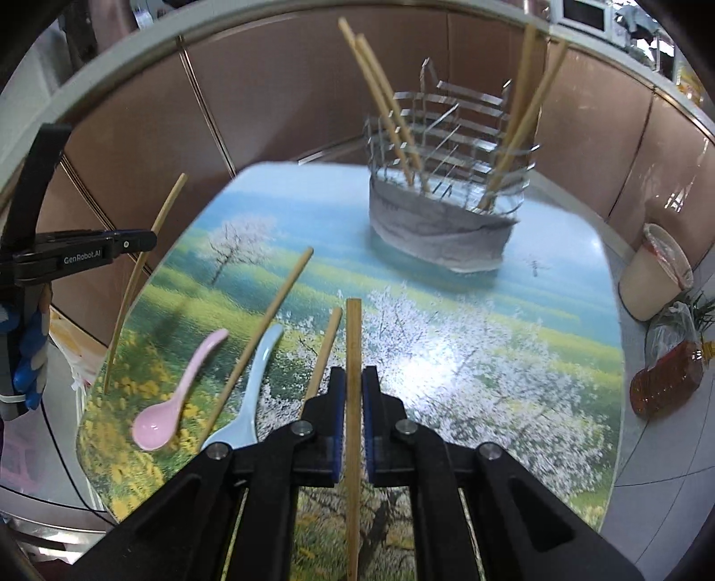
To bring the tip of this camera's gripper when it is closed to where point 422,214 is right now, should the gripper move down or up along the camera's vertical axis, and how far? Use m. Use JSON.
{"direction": "up", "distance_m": 0.110}

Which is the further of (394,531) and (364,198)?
(364,198)

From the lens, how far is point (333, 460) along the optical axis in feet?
0.23

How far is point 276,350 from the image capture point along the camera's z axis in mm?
238

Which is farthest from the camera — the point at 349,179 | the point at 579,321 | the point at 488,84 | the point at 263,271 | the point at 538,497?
the point at 488,84

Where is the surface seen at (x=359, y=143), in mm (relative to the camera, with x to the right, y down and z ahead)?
(13, -349, 534)

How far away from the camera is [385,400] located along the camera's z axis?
0.317 ft

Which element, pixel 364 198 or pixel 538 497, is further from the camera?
pixel 364 198

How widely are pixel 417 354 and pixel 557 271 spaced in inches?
7.45

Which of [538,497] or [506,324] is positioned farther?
[506,324]

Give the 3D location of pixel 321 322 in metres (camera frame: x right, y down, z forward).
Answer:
(-0.030, 0.019, 0.248)

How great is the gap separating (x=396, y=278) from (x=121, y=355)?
1.164 feet

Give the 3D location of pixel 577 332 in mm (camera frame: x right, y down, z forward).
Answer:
(218, 31, 201)

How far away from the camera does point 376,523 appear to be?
5.91 inches

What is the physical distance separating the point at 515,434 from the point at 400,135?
26.6 centimetres

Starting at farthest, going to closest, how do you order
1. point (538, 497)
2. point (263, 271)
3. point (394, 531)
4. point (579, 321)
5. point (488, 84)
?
point (488, 84), point (263, 271), point (579, 321), point (394, 531), point (538, 497)

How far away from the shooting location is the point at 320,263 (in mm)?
286

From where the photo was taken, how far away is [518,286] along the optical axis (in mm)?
239

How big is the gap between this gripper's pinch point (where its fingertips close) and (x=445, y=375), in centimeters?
10.7

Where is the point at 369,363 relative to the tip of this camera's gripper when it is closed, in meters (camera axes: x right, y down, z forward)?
(0.011, 0.014, 0.091)

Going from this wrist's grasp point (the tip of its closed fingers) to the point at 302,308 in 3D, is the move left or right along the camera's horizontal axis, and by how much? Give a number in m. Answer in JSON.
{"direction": "left", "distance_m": 0.050}

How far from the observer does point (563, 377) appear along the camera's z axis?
18.3 centimetres

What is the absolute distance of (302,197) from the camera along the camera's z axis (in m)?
0.36

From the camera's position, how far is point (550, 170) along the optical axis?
0.87 meters

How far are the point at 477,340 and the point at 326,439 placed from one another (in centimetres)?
18.1

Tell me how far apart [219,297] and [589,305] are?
40.7 centimetres

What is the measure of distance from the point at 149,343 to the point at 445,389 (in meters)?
0.32
